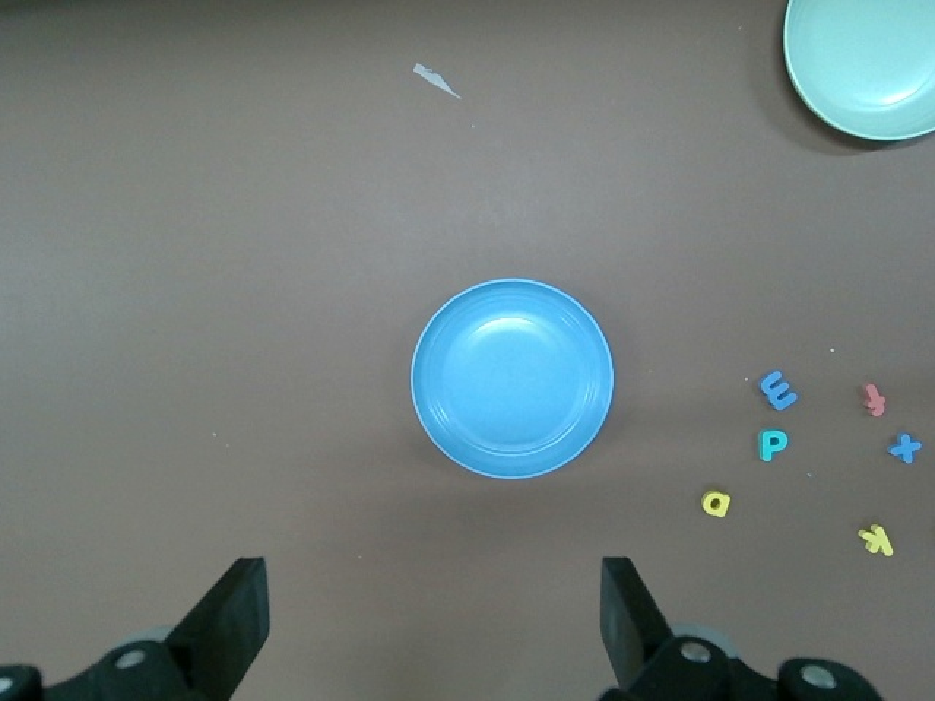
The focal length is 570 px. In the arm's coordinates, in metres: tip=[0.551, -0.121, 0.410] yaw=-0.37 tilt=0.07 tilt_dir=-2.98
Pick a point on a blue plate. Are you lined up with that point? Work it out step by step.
Blue plate: at (512, 361)
Spot straight below the gripper: (486, 368)
Gap right in the picture ≈ 0.026 m
Gap up in the picture ≈ 0.007 m
Picture right, in the arm's axes = (cos(yaw), sin(yaw)) = (cos(-0.37), sin(-0.37)) = (0.932, -0.362)
Picture up, in the arm's axes = (-sin(yaw), cos(yaw)) = (0.362, 0.932)
Move = gap right · picture right + gap up · picture up = 0.026 · (0.932, -0.362) + 0.007 · (0.362, 0.932) = (0.027, -0.003) m
New position = tip + move = (0.551, -0.121) + (0.027, -0.003) = (0.578, -0.124) m
Distance to move = √(0.027² + (-0.003)²) = 0.027 m
Lined up (within 0.02 m)? 0.027 ≥ 0.02, so no
